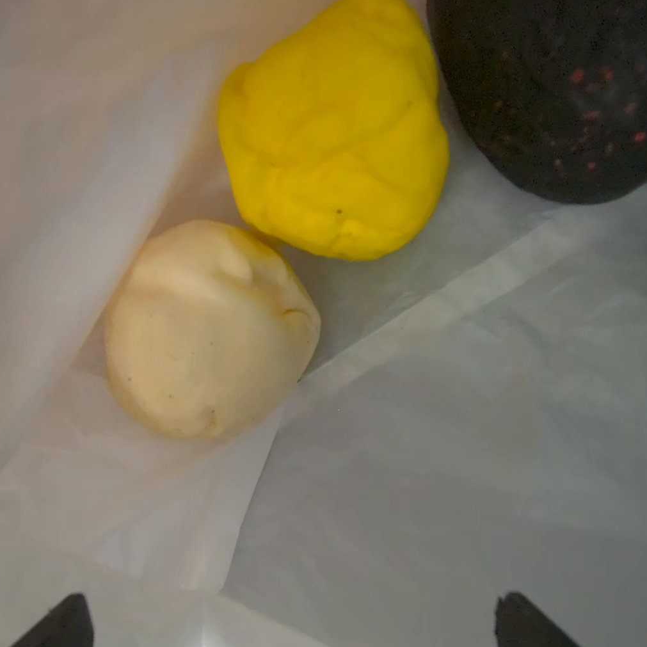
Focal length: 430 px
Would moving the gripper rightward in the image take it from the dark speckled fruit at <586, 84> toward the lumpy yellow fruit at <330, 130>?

No.

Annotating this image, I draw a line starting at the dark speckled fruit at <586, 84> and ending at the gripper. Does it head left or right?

Left.

